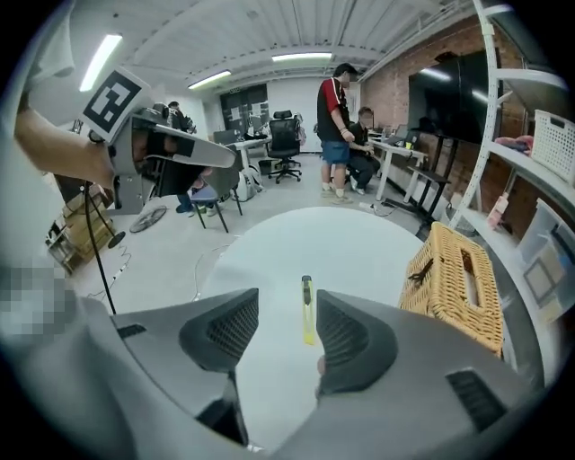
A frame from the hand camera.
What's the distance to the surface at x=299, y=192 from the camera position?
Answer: 2.06 metres
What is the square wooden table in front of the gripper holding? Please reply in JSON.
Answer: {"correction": "The table is round and white, not square and wooden.", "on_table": ["yellow tool like a utility knife", "wicker basket"]}
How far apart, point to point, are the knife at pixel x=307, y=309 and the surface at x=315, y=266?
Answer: 0.09 metres
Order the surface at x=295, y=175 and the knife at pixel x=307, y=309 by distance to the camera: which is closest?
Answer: the knife at pixel x=307, y=309
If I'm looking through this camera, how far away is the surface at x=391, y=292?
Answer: 0.19 metres
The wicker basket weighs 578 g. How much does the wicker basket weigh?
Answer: The wicker basket weighs 578 g.
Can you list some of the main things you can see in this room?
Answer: Table, wicker basket, chairs, desks, shelves, large screen, people
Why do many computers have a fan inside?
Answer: The fan moves air through the computer to carry heat away from parts such as the processor.
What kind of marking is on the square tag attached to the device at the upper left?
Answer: It has a blocky black-and-white pattern, like a fiducial marker.
